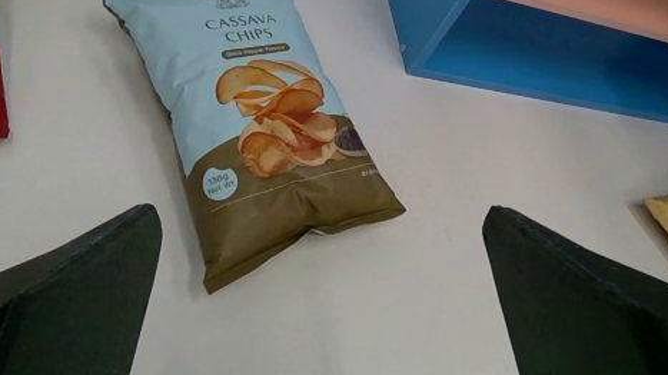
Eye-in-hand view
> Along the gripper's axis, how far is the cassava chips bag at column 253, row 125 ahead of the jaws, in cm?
21.7 cm along the approach axis.
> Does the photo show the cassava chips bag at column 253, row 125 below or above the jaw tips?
The cassava chips bag at column 253, row 125 appears above the jaw tips in the photo.
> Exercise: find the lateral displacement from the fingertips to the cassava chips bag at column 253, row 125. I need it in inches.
Roughly 2.5 in left for the cassava chips bag at column 253, row 125.
